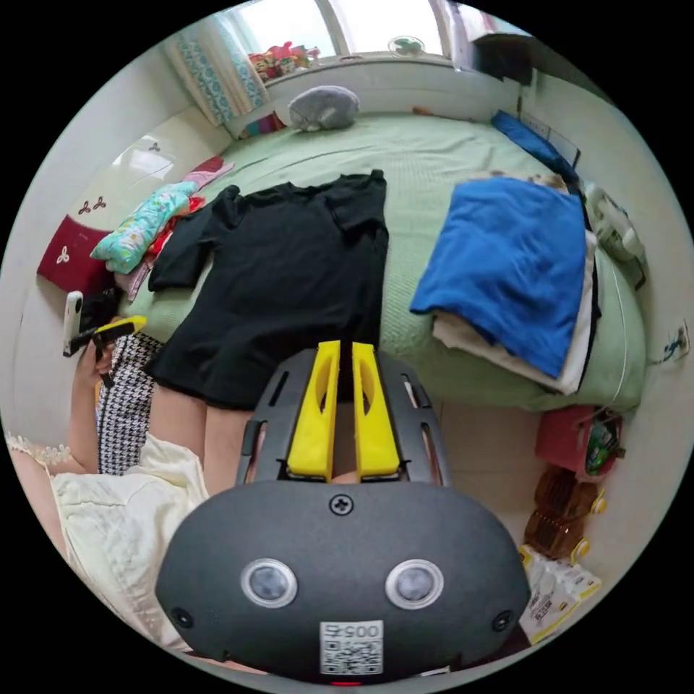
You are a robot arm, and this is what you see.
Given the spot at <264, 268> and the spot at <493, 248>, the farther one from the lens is the spot at <264, 268>.
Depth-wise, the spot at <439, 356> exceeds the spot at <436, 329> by 49 millimetres.
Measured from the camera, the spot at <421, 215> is 332 millimetres away.
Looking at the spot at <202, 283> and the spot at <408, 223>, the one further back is the spot at <202, 283>.
